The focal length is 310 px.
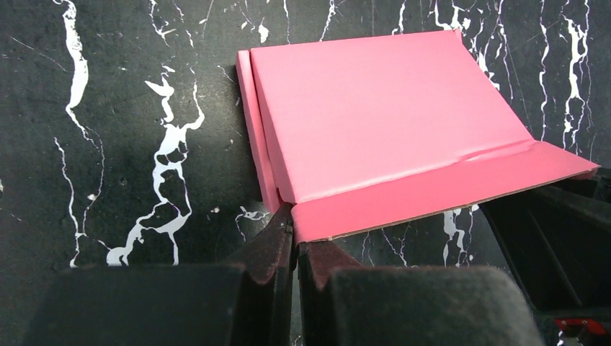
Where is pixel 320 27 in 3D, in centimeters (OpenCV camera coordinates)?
(1.2, -8.7, 18.2)

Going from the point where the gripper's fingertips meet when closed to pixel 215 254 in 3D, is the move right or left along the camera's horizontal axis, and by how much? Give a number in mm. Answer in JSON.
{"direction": "left", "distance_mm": 46}

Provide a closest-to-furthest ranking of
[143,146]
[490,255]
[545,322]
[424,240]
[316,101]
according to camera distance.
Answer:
[316,101], [143,146], [424,240], [490,255], [545,322]

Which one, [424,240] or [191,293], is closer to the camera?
[191,293]

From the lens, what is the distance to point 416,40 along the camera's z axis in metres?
0.165

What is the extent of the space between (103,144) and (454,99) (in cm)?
17.2

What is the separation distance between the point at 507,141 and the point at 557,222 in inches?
1.64

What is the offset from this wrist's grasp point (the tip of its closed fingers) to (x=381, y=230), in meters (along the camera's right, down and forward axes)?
(0.058, 0.019, 0.063)

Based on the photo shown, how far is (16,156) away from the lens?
0.467ft

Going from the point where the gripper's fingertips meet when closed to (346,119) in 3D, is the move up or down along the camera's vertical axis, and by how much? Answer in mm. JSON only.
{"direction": "up", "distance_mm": 42}

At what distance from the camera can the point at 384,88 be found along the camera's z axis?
0.146 m

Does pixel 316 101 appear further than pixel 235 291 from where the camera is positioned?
Yes

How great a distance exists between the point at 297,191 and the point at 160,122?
0.290 feet

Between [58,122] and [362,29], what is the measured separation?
0.171 metres

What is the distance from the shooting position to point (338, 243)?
20.3 cm

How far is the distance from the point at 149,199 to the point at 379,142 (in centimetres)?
12.0

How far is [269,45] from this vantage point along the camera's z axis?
17.3cm

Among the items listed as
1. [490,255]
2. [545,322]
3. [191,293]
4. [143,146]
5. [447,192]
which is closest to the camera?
[191,293]

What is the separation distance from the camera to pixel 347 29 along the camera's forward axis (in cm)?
18.7

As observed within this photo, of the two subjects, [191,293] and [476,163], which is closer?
[191,293]

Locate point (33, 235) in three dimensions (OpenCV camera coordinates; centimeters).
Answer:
(-12.8, 2.8, 14.8)

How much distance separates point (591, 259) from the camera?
12.9cm

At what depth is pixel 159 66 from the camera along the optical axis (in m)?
0.157

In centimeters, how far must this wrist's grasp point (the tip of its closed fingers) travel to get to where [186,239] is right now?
6.6

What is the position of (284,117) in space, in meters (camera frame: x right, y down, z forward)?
(-0.007, -0.025, 0.133)

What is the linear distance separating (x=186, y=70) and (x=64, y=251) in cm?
11.0

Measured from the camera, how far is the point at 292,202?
0.399 feet
